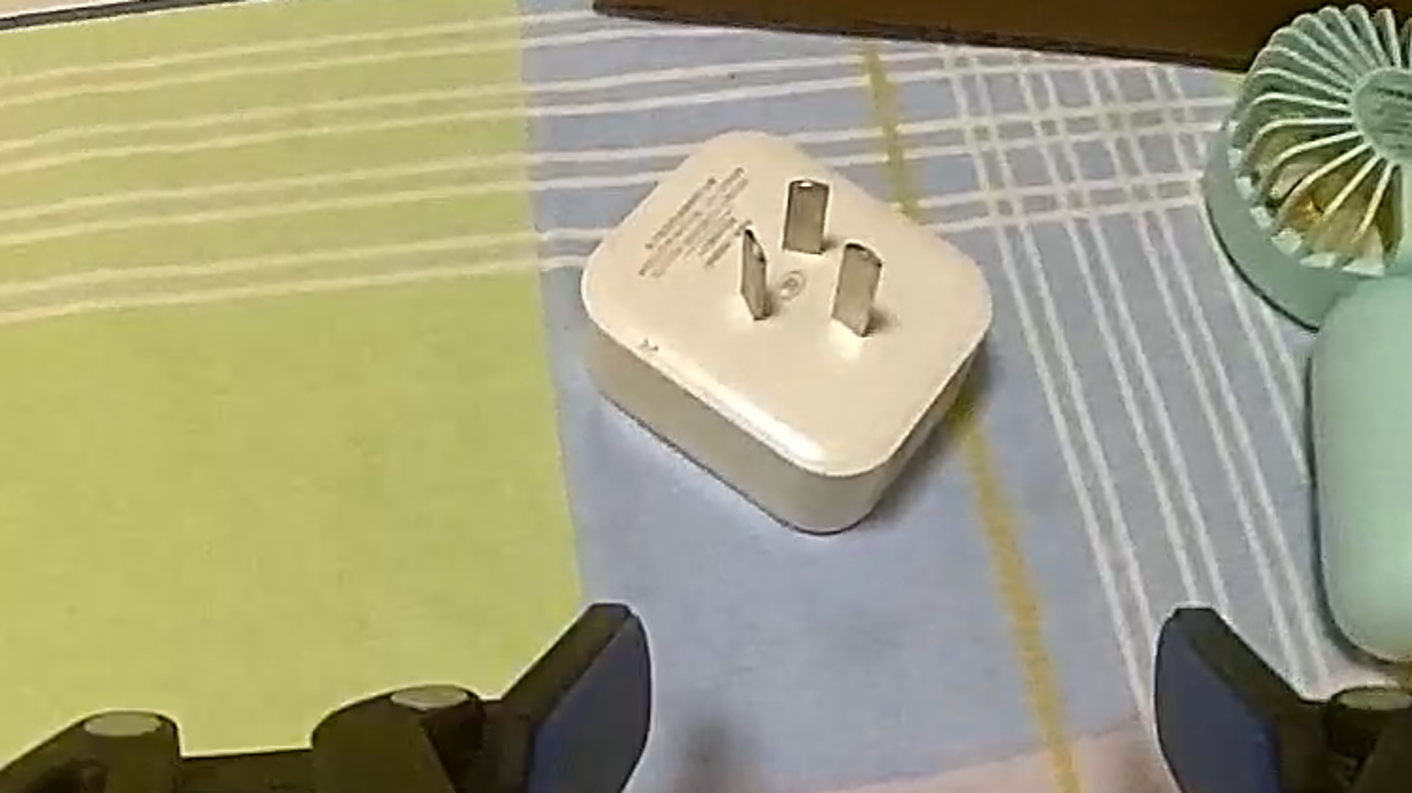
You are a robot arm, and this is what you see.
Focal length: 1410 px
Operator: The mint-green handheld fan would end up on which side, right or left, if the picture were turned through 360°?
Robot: right
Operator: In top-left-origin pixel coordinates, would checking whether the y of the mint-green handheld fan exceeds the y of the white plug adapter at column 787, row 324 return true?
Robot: no
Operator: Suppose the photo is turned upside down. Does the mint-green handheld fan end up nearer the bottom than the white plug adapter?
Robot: yes
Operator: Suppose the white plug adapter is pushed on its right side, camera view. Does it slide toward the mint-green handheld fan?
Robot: no
